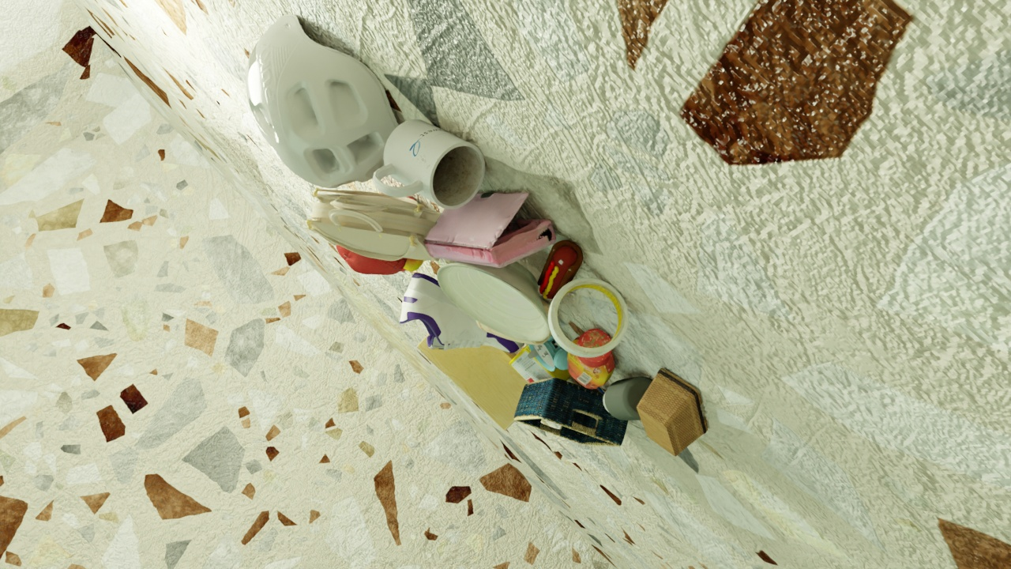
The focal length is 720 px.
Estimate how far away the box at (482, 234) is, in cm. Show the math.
Endpoints: (424, 241), (528, 197)
Actual span ≈ 14.5 cm
Span in the image = √((528 - 424)² + (241 - 197)²) = 113 px
Distance from the camera = focal length × actual span / span in the image = 720 × 14.5 / 113 = 92.4 cm
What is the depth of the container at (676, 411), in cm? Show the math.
Endpoints: (645, 390), (706, 431)
Actual span ≈ 9.7 cm
Span in the image = √((706 - 645)² + (431 - 390)²) = 73 px
Distance from the camera = focal length × actual span / span in the image = 720 × 9.7 / 73 = 95.7 cm
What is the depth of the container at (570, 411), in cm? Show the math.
Endpoints: (520, 394), (627, 426)
Actual span ≈ 18.8 cm
Span in the image = √((627 - 520)² + (426 - 394)²) = 112 px
Distance from the camera = focal length × actual span / span in the image = 720 × 18.8 / 112 = 120.9 cm
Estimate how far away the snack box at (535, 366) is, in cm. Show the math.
Endpoints: (514, 370), (566, 370)
Actual span ≈ 9.5 cm
Span in the image = 566 - 514 = 52 px
Distance from the camera = focal length × actual span / span in the image = 720 × 9.5 / 52 = 131.5 cm
